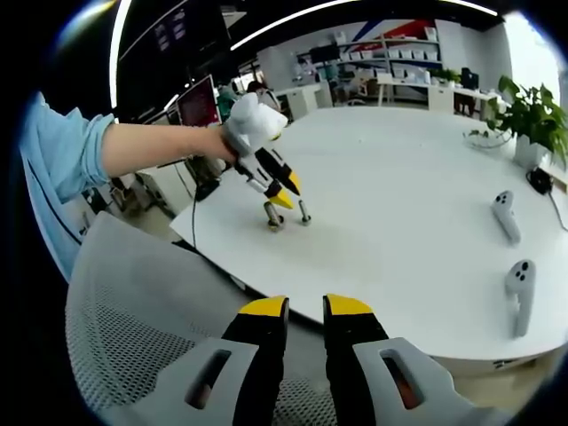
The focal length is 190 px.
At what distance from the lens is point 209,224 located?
49.4 centimetres

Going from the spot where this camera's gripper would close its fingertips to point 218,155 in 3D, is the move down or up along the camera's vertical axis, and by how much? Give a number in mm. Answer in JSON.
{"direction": "up", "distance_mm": 145}

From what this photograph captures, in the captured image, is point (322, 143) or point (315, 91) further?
point (315, 91)

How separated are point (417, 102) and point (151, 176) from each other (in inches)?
212.52

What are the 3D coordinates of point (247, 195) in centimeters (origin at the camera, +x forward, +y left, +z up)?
(54.3, 14.9, 5.2)

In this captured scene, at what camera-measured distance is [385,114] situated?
82.1cm

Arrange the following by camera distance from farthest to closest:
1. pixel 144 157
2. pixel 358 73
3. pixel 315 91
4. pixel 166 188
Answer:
pixel 358 73 > pixel 315 91 > pixel 166 188 > pixel 144 157

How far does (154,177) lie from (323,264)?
212.2cm

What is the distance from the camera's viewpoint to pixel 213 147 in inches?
10.03

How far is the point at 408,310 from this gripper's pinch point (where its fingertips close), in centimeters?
18.3

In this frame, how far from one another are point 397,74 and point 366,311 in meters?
5.515

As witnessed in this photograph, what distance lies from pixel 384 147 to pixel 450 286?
18.80 inches

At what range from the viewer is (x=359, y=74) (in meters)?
3.925

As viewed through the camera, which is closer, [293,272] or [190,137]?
[190,137]

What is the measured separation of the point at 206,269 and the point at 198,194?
0.376 metres

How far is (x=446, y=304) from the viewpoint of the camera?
183 mm

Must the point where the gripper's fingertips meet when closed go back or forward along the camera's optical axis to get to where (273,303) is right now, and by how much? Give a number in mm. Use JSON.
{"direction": "back", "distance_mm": 32}

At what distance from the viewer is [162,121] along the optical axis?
13.214 ft

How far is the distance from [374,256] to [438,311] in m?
0.146

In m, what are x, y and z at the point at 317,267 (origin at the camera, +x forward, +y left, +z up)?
(0.306, -0.034, -0.091)

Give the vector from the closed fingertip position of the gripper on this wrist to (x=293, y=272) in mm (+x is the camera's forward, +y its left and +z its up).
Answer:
(183, 18, -47)

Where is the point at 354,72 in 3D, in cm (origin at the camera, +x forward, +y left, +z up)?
(394.0, -157.9, 389.4)

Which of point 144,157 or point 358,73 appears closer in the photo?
point 144,157

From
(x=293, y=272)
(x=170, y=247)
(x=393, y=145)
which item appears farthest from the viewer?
(x=393, y=145)

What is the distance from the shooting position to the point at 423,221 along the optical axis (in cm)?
30.3

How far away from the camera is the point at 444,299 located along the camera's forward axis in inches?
7.50

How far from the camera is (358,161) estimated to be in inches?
20.40
